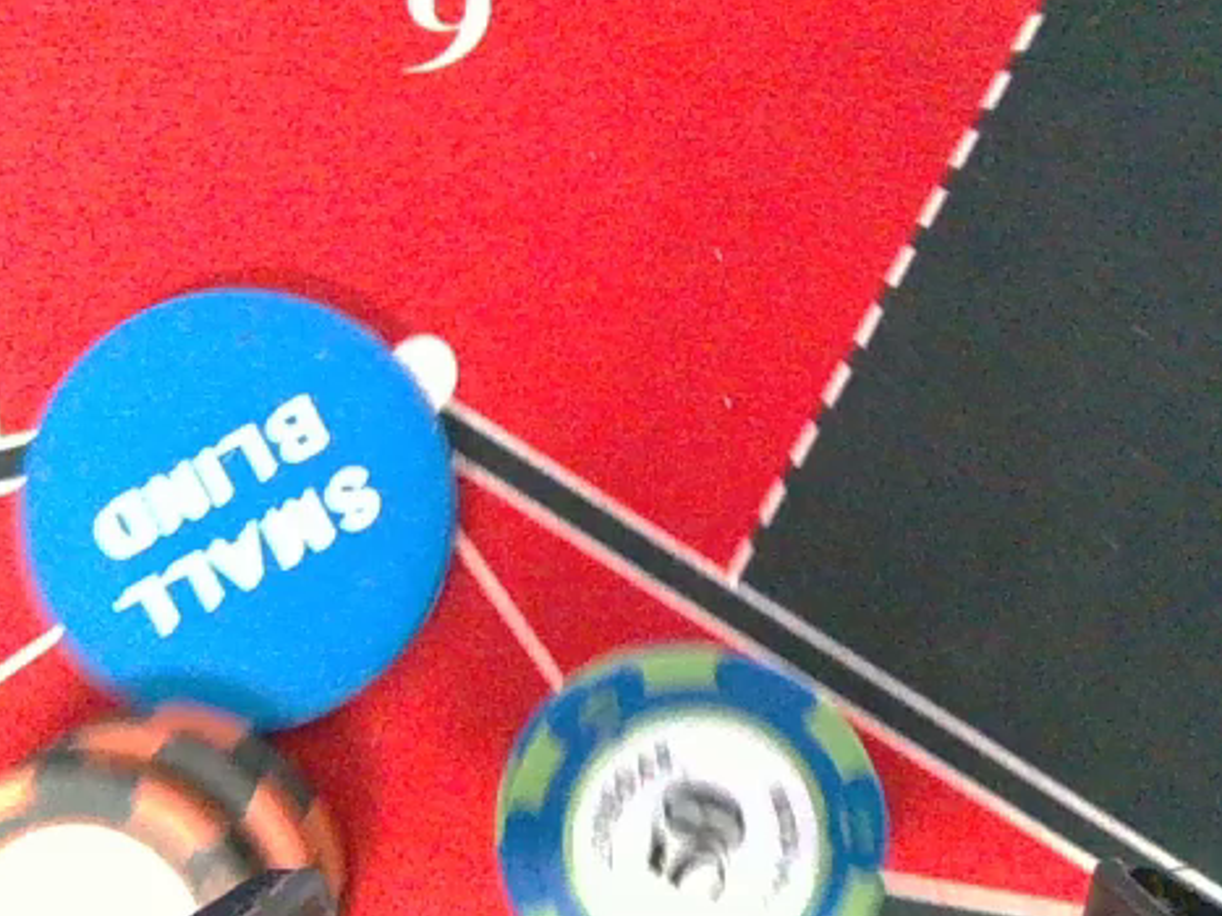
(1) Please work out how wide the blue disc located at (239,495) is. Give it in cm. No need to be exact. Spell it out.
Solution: five centimetres
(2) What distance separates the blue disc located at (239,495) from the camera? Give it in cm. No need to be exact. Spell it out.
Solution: eleven centimetres
